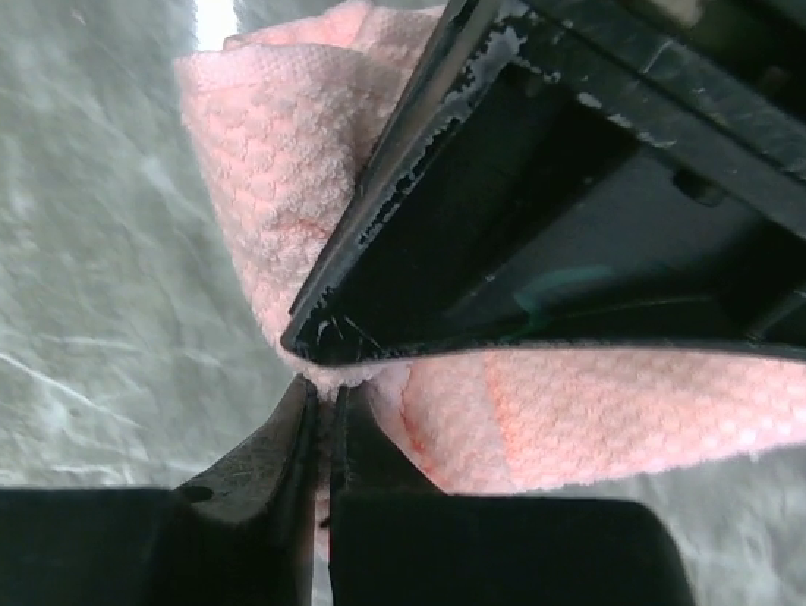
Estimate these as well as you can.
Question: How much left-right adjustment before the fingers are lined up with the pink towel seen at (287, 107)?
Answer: My estimate is 7 millimeters to the left.

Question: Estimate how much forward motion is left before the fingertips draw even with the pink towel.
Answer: Around 22 millimeters to go.

